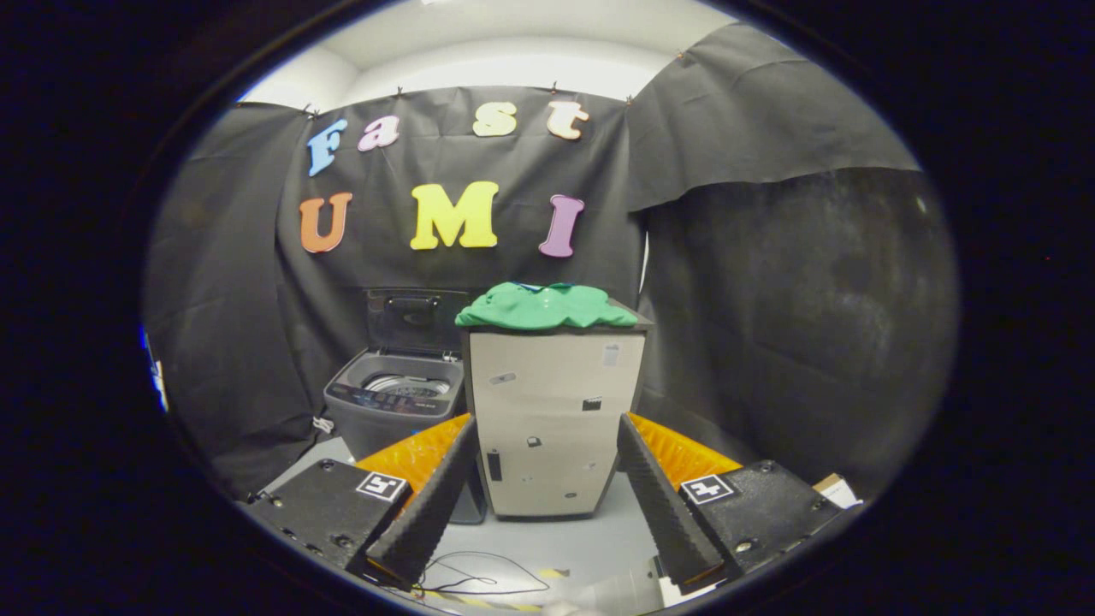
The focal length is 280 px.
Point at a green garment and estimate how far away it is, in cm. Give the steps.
Location: (546, 306)
Endpoints: (469, 305), (630, 310)
Apparent span = √((630 − 469)² + (310 − 305)²) = 161 px
Actual span ≈ 34.3 cm
Depth = focal length × actual span / apparent span = 280 × 34.3 / 161 = 59.7 cm
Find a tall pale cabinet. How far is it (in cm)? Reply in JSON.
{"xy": [552, 420], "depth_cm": 61.4}
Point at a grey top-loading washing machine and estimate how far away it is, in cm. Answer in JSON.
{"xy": [395, 402], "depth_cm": 56.7}
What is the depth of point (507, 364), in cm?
54.7
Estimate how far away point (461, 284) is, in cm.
110.4
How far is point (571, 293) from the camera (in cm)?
68.1
